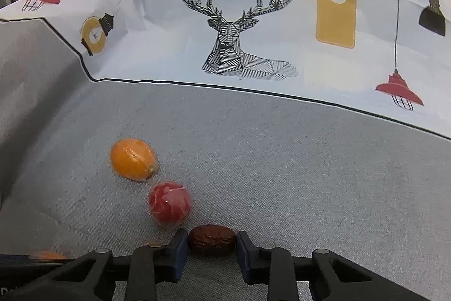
1. Looking from the bottom of the picture upward, is the dark brown date seen later than the orange fruit at 133,160?
no
2. Which direction would be a mistaken instruction for sliding from the orange fruit at 133,160 over to the dark brown date in this image, left or right?
left
3. If a strip of tape covers one side edge of the picture far enough to hide the orange fruit at 133,160 but not the dark brown date, which edge is it on: left or right?
left
